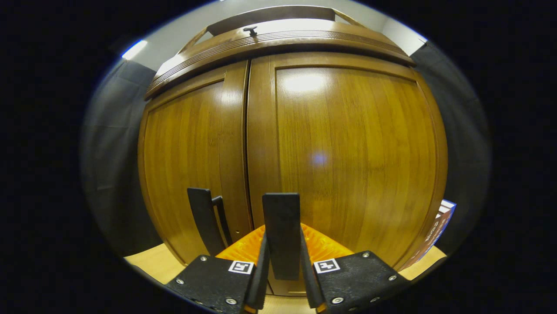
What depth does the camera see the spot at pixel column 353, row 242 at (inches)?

5.1 in

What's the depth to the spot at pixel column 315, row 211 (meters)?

0.139 m

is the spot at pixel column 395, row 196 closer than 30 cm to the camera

yep

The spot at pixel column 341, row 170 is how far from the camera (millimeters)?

134 mm

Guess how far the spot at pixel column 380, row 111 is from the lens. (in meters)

0.122 m

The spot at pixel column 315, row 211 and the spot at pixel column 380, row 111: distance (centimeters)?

15.2 cm

